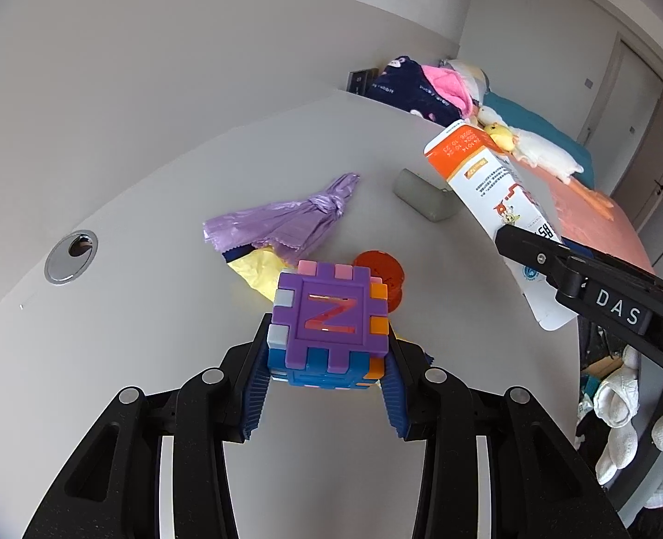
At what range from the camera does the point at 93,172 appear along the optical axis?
19.1cm

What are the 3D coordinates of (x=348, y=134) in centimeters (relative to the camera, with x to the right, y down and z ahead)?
(2.6, -19.4, 38.0)

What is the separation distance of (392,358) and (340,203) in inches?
6.89

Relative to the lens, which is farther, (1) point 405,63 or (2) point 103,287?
(1) point 405,63

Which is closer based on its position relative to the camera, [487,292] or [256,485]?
[256,485]

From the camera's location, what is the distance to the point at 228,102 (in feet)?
1.02

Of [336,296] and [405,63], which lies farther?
[405,63]

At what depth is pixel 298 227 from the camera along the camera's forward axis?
0.20 meters

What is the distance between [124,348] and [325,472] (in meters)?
0.15

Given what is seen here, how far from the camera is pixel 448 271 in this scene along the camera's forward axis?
0.24m

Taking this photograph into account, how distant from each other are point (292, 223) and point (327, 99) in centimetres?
40.3

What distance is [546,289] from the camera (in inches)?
5.07

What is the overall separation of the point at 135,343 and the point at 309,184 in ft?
0.71

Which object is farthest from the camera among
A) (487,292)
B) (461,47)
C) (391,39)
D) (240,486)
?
(461,47)

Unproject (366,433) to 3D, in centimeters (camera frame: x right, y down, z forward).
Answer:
(2.0, 9.5, 14.5)

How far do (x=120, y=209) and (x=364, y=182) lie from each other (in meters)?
0.26

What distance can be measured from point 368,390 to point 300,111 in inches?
16.66

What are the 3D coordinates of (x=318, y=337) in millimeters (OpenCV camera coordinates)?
(-4, 21, 88)

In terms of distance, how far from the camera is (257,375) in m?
0.08

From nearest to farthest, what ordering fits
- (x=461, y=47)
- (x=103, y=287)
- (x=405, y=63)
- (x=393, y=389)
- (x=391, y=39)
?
1. (x=393, y=389)
2. (x=103, y=287)
3. (x=405, y=63)
4. (x=391, y=39)
5. (x=461, y=47)

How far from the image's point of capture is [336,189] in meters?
0.26

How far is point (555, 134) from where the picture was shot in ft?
4.36

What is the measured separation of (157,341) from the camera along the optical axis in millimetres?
156
